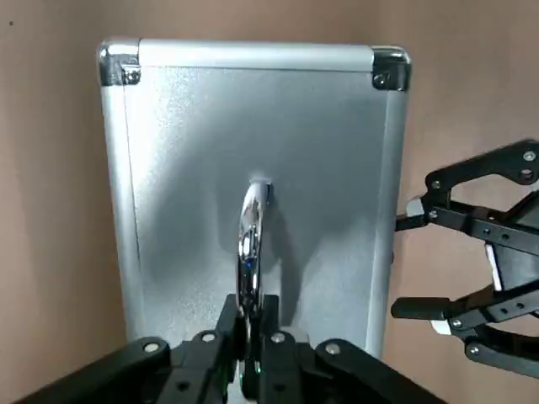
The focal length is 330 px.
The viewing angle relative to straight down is 12 degrees.
